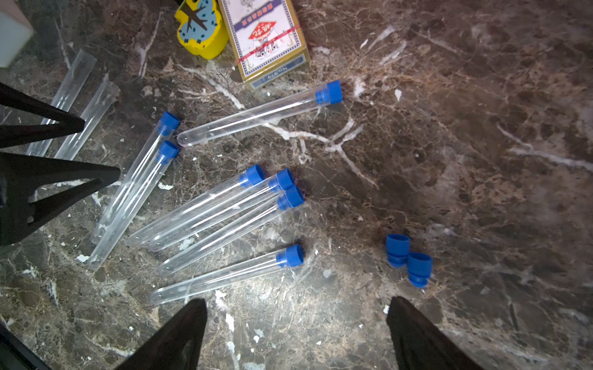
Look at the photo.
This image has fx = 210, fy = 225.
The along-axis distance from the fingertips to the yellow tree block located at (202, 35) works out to 17.3 centimetres.
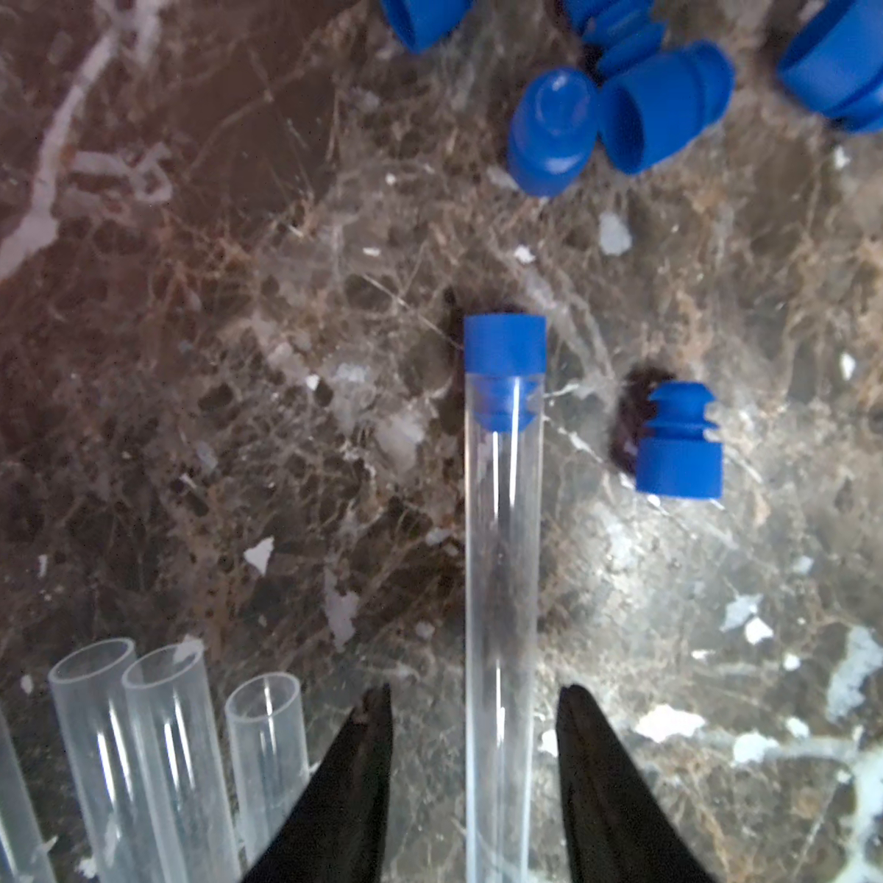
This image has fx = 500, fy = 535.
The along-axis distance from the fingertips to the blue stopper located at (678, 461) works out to 1.6 centimetres.
